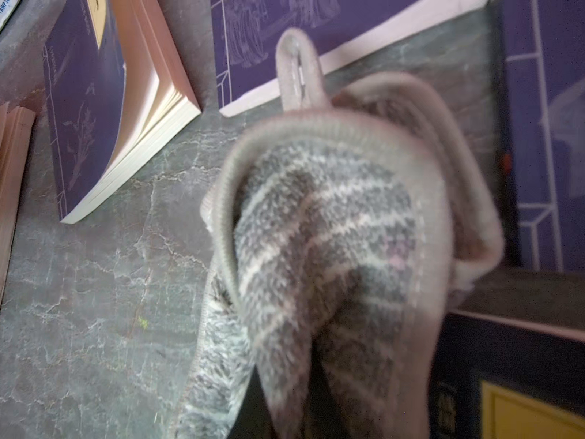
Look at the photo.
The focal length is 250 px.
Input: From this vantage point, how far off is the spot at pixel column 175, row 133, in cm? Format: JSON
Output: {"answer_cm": 16.0}
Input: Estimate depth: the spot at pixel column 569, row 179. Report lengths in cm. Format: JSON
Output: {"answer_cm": 7.8}
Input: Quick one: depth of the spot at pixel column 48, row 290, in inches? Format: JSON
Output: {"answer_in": 7.4}
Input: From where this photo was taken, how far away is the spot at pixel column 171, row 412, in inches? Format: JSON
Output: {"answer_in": 5.1}
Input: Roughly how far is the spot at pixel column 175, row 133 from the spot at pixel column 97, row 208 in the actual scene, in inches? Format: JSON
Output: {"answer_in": 3.3}
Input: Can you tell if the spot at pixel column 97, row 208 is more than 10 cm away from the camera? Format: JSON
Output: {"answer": true}
